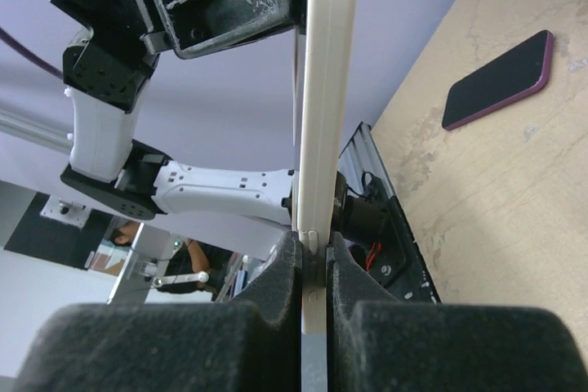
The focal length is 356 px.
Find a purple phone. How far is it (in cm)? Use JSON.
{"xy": [498, 80], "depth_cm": 39.9}
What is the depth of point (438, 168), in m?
0.46
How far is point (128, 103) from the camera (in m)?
0.33
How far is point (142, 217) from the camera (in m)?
0.51
